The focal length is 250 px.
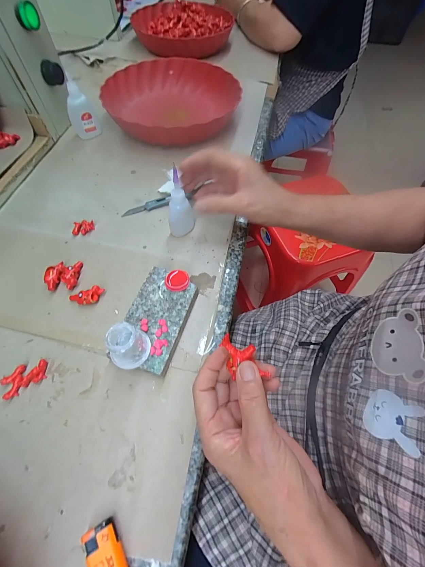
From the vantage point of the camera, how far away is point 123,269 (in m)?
0.318

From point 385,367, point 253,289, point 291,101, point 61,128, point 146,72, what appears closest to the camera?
point 385,367

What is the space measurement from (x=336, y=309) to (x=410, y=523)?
0.851 feet

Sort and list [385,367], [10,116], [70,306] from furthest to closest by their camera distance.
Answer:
1. [10,116]
2. [70,306]
3. [385,367]

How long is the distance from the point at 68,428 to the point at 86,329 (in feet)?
0.310

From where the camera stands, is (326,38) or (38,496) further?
(326,38)

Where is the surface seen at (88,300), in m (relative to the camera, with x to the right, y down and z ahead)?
(-0.141, 0.019, 0.287)

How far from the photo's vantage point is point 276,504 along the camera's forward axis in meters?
0.160

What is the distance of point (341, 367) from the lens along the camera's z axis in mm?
271

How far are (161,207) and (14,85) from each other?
28.2 cm

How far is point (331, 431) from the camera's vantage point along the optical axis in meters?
0.252

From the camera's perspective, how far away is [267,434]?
0.567 ft

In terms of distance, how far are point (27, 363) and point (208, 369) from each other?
19.4 cm

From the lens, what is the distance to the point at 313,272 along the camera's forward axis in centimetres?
70.2

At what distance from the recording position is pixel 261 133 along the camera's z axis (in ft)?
1.553

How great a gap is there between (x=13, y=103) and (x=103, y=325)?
395 mm

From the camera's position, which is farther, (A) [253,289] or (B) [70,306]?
(A) [253,289]

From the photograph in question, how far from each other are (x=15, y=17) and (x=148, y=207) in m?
0.299

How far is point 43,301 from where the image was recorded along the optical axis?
0.293 m

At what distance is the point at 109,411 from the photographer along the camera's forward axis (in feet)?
0.788

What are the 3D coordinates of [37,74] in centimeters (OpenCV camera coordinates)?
(-27.1, -32.3, 39.1)

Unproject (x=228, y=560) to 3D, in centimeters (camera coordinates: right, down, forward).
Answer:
(1.7, 28.6, 26.1)

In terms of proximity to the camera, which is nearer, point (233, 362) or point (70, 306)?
point (233, 362)
